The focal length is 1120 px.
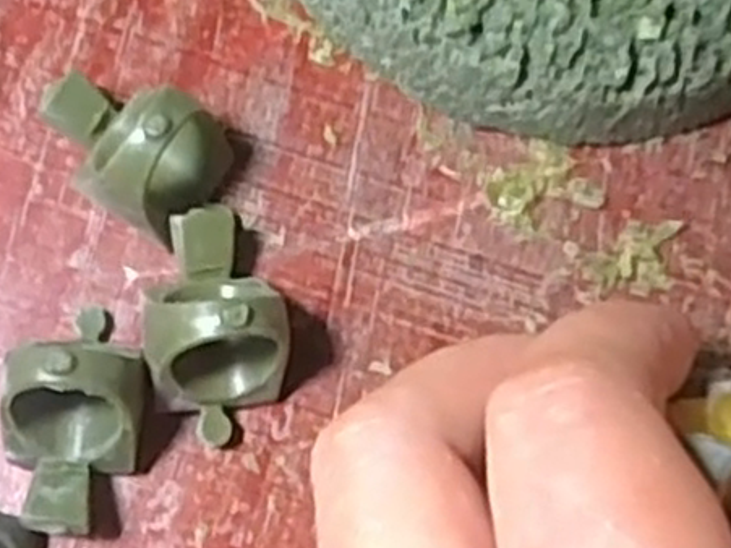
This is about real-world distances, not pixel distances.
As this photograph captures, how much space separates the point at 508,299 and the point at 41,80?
0.284 feet

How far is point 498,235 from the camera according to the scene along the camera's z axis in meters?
0.19

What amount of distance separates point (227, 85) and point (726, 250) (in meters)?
0.09

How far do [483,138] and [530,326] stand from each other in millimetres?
33

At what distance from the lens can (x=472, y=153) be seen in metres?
0.19

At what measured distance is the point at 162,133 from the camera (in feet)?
0.53

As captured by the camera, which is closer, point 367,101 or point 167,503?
point 167,503

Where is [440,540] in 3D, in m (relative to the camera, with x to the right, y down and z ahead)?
(0.008, 0.031, 0.129)

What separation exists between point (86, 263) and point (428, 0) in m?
0.07

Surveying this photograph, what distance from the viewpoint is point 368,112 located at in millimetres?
192

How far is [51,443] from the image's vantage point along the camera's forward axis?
0.16m

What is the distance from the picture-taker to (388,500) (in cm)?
13.2

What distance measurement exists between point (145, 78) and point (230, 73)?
0.048 feet

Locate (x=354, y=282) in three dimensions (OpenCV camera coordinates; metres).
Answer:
(-0.002, 0.001, 0.184)

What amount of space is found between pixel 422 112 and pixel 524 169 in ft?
0.06

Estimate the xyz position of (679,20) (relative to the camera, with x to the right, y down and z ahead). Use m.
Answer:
(0.048, -0.039, 0.181)

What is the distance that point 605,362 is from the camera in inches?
5.16

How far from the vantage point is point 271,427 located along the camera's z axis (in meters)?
0.17

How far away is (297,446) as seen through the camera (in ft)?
0.57
